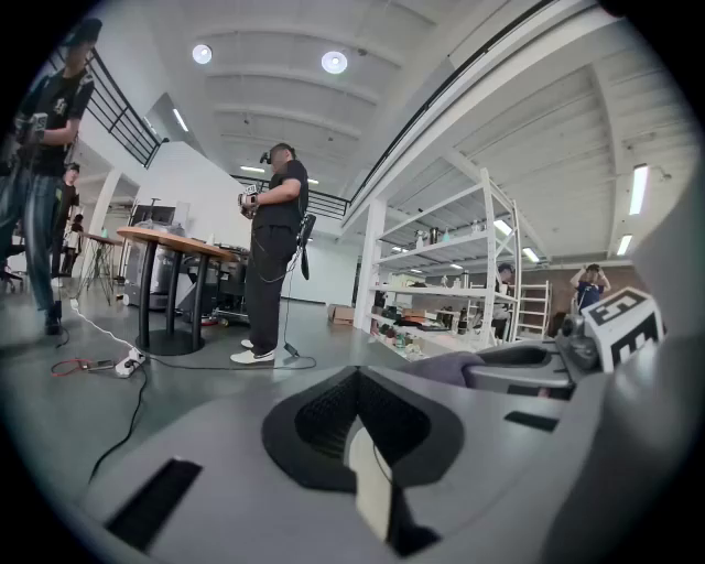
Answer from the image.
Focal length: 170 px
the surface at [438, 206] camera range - 1.47 metres.
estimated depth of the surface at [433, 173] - 2.19 metres.
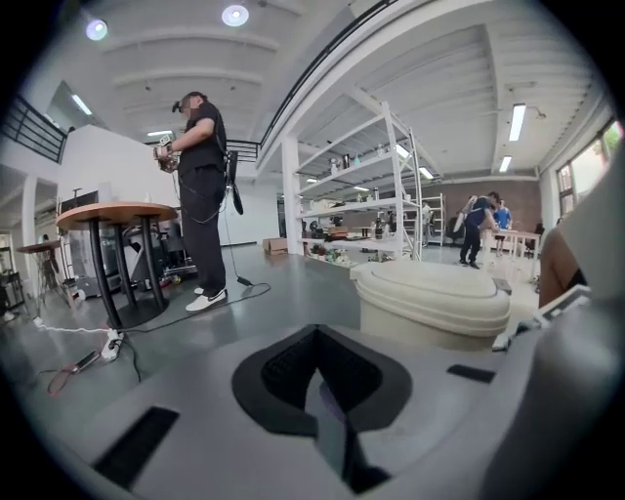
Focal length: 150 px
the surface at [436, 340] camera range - 0.16 metres.
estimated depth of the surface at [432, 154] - 3.12 metres.
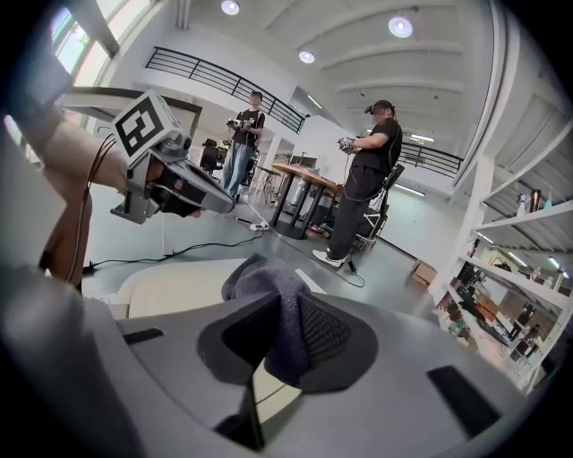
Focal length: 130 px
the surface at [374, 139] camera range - 0.85 metres.
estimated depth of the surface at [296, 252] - 1.29 metres.
